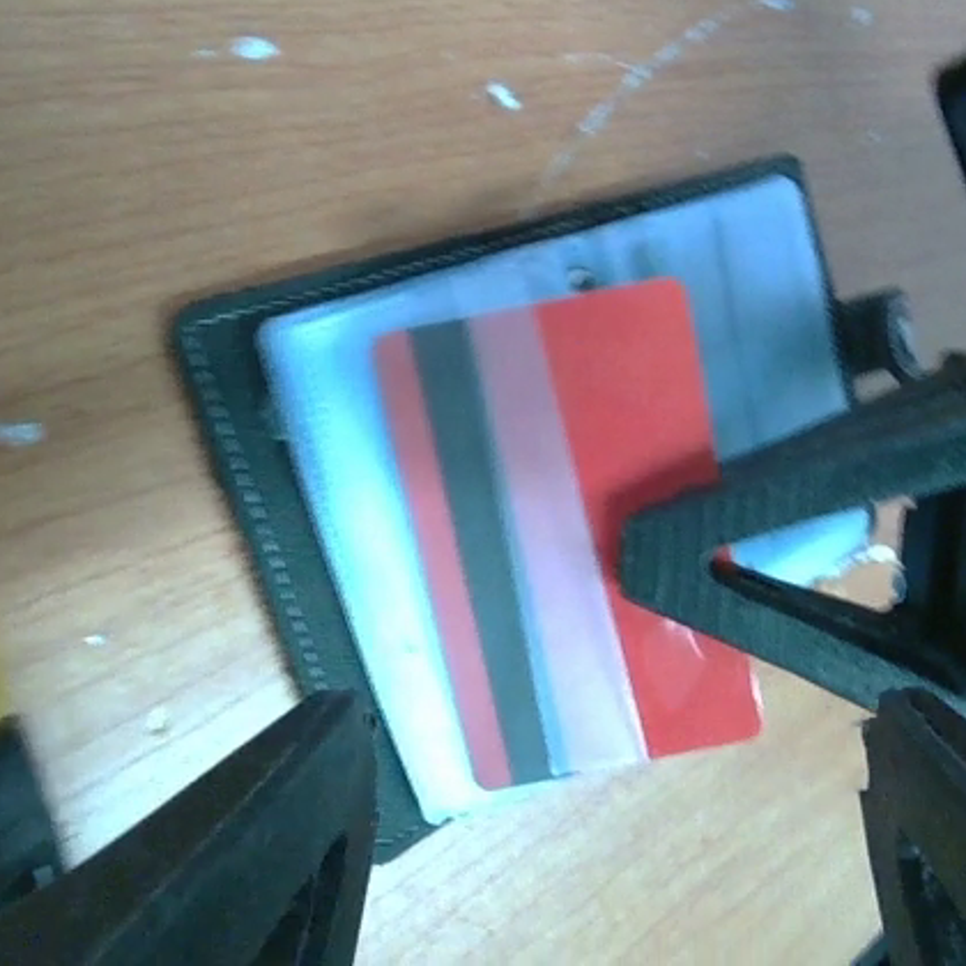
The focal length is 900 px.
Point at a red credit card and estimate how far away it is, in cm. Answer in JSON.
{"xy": [548, 419], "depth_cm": 15.6}
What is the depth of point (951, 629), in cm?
15.7
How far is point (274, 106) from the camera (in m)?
0.153
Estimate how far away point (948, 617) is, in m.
0.161
